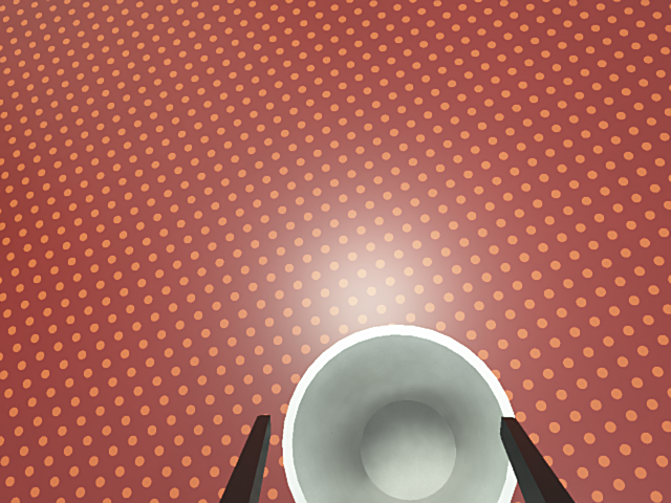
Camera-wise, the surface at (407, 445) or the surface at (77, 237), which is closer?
The surface at (407, 445) is the nearer one.
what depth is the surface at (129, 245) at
13.5 inches, roughly.
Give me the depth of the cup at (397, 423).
11.2 inches.
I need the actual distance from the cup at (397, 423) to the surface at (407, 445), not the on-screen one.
It comes to 0.4 inches.
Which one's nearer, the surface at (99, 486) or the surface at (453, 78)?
Going with the surface at (99, 486).
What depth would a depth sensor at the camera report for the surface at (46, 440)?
Roughly 12.2 inches.
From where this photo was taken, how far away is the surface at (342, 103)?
It's 13.9 inches away.
